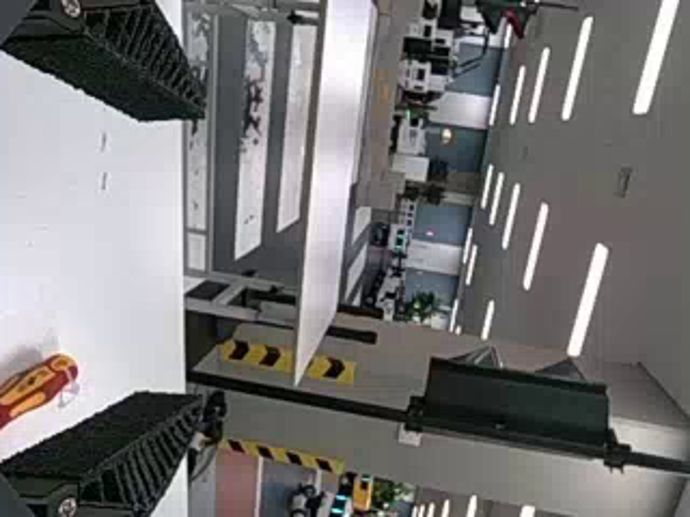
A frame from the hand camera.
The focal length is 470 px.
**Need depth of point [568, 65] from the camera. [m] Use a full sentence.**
Along the camera's viewing axis, point [568, 65] is 6.40 m out.

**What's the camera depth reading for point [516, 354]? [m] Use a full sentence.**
From the viewpoint of this photo, point [516, 354] is 3.01 m away.

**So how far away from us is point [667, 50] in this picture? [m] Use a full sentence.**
The camera depth at point [667, 50] is 3.45 m.

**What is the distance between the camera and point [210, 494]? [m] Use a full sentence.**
Seen from the camera, point [210, 494] lies at a depth of 2.95 m.

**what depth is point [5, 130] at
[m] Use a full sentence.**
The distance between the lens and point [5, 130] is 0.35 m.

